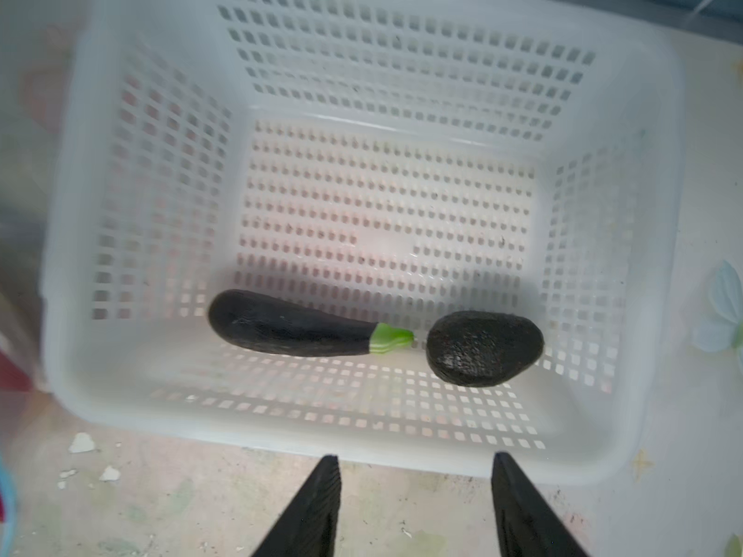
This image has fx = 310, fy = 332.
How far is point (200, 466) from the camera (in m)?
0.280
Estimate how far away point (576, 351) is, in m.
0.238
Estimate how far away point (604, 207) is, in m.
0.230
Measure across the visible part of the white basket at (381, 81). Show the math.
True size ~ 35.9 cm
Opposite edges: (57, 190), (673, 255)
Apparent size = sqrt((673 - 57)**2 + (255 - 190)**2) = 619 px
